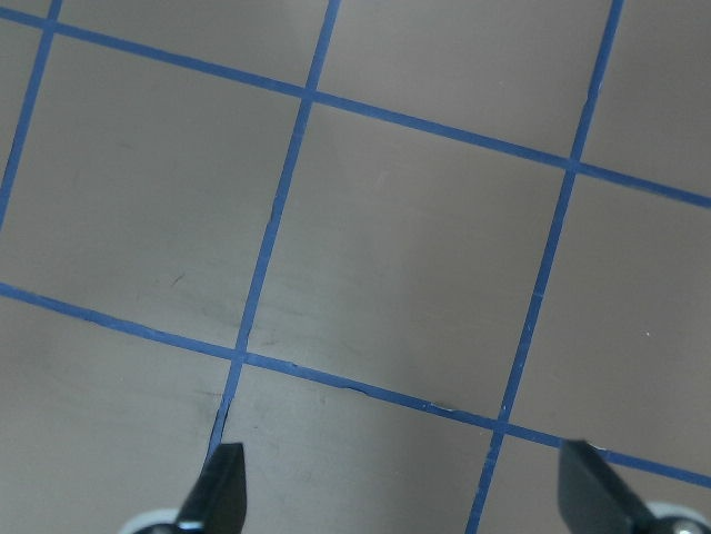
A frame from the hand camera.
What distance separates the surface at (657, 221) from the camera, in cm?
45.3 centimetres

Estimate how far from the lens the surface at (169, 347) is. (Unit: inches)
18.1 inches

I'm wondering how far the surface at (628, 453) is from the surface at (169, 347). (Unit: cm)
42.0 centimetres

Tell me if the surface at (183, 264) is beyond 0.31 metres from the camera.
yes

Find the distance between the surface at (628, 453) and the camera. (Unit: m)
0.456 metres

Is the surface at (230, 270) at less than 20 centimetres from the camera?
no

